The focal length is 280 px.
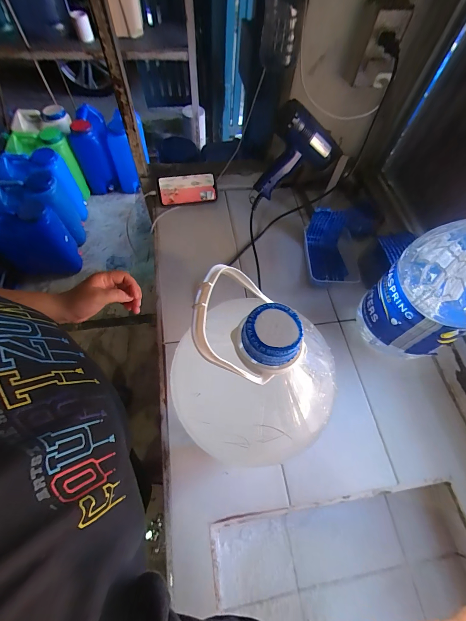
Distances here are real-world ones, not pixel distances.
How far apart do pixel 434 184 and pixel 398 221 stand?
160 millimetres

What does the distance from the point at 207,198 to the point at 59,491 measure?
2.263 feet

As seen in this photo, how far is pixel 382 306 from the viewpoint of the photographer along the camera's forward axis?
519 millimetres

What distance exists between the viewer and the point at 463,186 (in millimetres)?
697

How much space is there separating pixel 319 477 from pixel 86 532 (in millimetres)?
392

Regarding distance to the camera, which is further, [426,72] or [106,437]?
[426,72]

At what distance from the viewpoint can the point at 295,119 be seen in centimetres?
56.1

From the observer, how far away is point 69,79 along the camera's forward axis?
1736 millimetres

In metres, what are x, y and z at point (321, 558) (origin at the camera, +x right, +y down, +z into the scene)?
(0.154, 0.432, 0.485)

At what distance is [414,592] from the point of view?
467 mm

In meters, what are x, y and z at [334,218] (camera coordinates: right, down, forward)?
(0.252, -0.229, 0.694)

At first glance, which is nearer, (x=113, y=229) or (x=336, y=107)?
(x=336, y=107)

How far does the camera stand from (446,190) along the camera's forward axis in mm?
727

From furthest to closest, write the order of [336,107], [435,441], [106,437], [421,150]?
[421,150] > [336,107] > [435,441] > [106,437]

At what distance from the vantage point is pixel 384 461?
488 millimetres

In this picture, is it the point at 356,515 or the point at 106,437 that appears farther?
the point at 356,515

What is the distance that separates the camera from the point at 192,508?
0.457 m

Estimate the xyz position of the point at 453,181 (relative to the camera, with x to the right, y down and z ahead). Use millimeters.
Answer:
(563, -329, 710)

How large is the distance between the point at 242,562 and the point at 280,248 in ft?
2.179

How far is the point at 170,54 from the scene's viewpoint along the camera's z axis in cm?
119.6

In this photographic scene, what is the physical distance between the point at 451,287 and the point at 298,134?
436mm

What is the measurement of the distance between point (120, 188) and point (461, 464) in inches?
75.46

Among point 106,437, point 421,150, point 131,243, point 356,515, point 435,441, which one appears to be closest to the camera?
point 106,437
